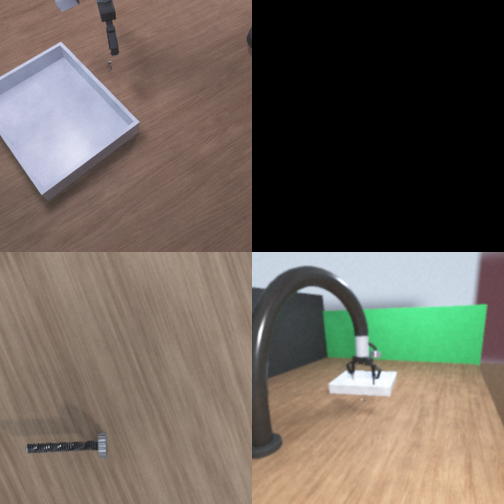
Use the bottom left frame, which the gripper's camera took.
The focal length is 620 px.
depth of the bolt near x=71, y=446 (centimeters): 17.2
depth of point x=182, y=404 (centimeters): 17.3
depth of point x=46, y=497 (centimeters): 18.1
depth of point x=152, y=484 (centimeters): 17.9
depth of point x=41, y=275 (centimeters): 16.6
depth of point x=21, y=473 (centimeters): 17.9
